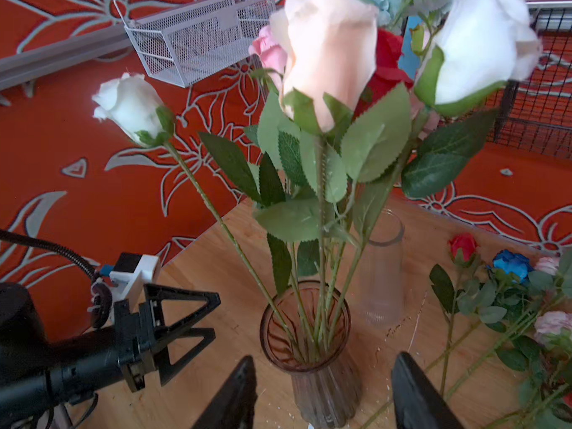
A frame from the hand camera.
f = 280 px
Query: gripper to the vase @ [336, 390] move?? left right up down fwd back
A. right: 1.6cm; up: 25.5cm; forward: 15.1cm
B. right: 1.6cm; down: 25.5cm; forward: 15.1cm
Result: B
